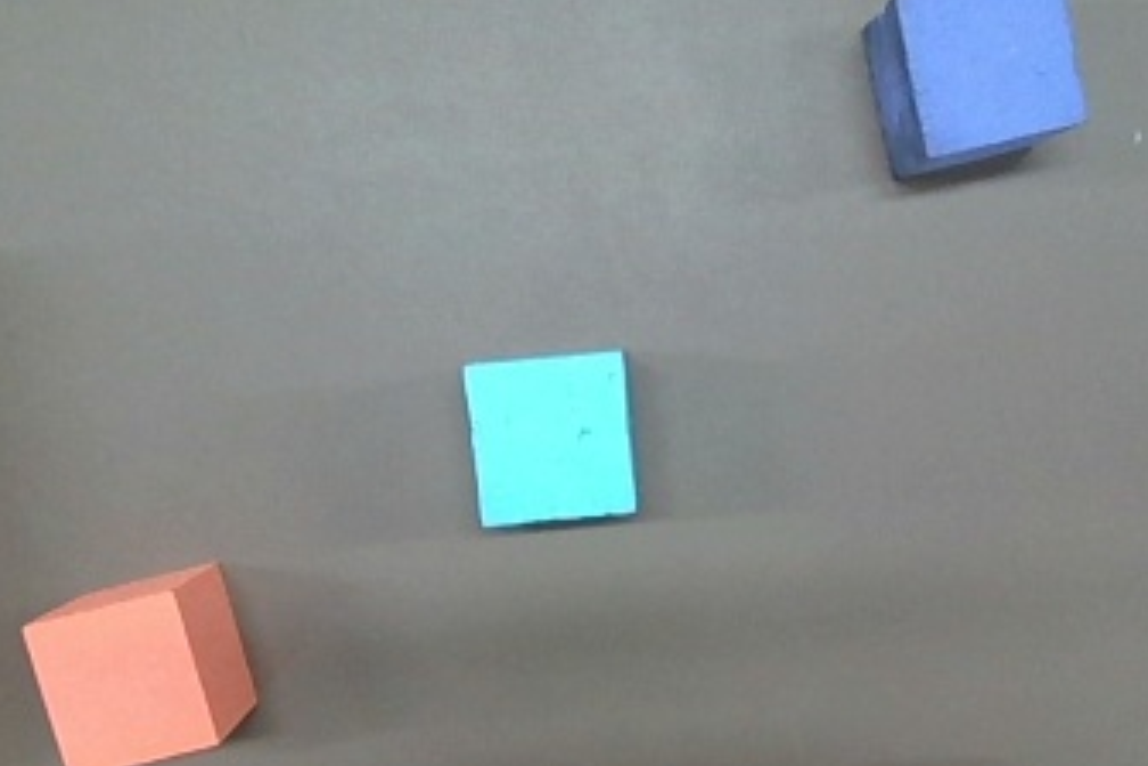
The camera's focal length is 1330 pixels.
Question: Would the free block at x=975, y=49 appear on the left or right if this photo were shown mirrored?
A: right B: left
Answer: B

Question: Once the image is turned upside down by a half-turn rotation, is the orange block at x=138, y=665 on the left or right of the free block at x=975, y=49?
A: left B: right
Answer: B

Question: Which side edge of the image is the orange block at x=138, y=665 not close to, right or left?
A: left B: right
Answer: B

